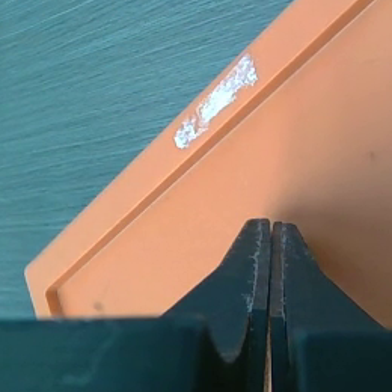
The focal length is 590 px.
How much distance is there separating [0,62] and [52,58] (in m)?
0.071

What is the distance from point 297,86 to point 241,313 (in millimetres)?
100

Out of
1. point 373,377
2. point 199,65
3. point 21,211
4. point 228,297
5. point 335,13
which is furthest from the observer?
point 21,211

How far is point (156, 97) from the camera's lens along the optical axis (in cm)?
36.5

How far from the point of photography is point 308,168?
0.167m

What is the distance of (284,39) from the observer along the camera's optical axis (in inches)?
6.79

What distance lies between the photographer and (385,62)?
0.501 feet

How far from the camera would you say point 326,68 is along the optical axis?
0.165 metres

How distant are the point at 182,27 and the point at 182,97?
1.62 inches

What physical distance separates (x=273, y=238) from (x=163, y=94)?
238 mm

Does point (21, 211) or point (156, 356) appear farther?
point (21, 211)

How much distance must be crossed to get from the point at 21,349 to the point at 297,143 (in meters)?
0.142

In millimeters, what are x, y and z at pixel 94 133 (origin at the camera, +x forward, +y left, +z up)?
(406, 67, 42)

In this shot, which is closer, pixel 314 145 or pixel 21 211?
pixel 314 145

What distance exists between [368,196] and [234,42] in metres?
0.190

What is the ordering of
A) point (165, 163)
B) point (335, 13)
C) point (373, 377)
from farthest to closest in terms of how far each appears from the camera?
point (165, 163)
point (335, 13)
point (373, 377)

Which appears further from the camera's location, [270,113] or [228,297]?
[270,113]

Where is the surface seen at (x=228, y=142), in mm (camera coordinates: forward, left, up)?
(188, -11, 17)

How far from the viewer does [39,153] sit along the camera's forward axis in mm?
450

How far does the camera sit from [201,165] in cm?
19.5

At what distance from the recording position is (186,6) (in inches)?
13.67

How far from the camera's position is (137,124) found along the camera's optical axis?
0.376 metres

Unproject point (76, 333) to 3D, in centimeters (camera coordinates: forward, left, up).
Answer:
(3.7, 0.7, -0.8)
